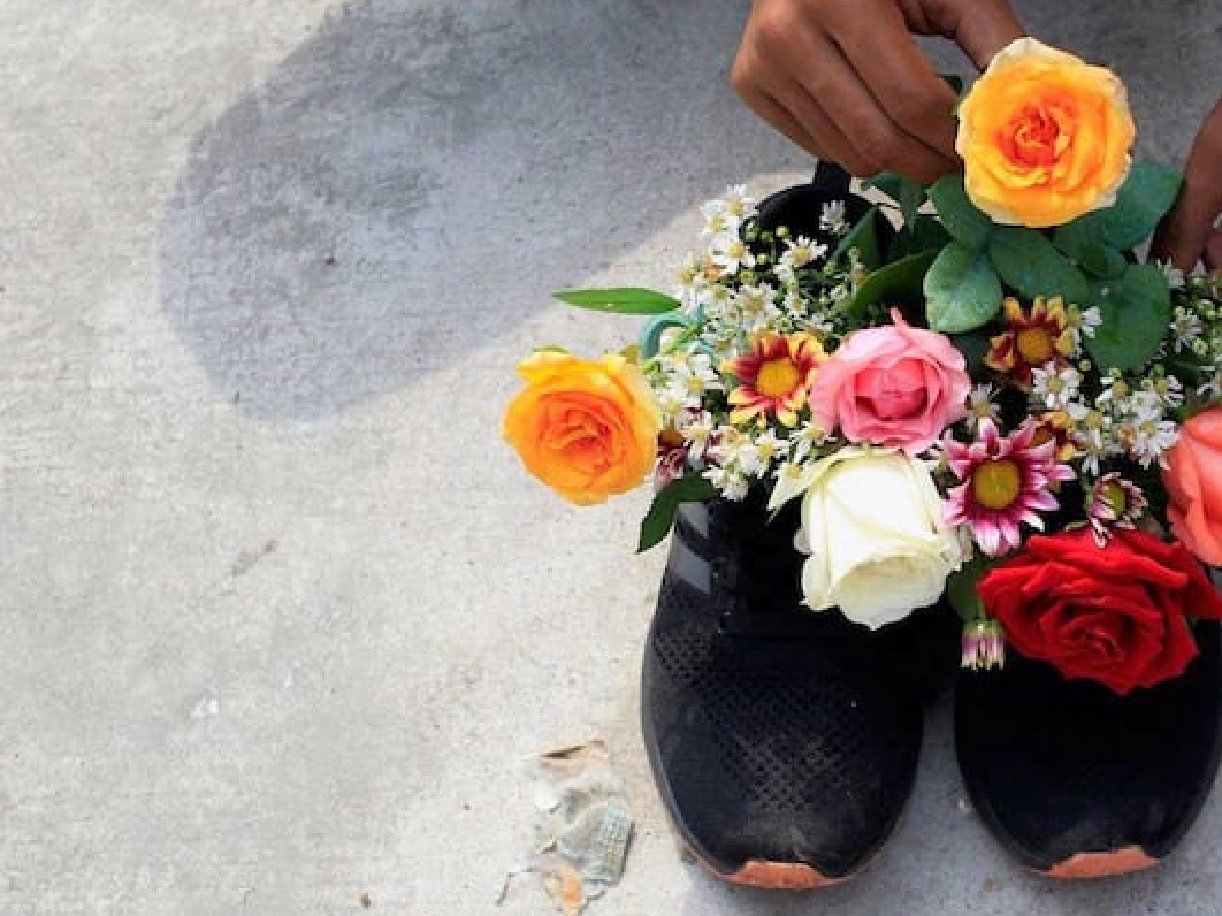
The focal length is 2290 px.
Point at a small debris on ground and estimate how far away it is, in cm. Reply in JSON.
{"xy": [576, 827], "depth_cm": 102.0}
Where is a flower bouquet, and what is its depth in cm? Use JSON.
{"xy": [967, 392], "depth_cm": 84.6}
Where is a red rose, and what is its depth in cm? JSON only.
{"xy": [1103, 606], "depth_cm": 82.7}
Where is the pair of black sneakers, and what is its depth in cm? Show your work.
Position in the image: (857, 705)
Edges: (657, 615), (1188, 822)
Span in the image = √((1188 − 657)² + (822 − 615)²) = 570 px
Physical span ≈ 24.6 cm
Distance = focal length × physical span / span in the image = 2290 × 24.6 / 570 = 98.8 cm
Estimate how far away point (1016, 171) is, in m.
0.788
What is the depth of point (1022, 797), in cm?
98.2
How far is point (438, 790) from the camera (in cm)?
103.5
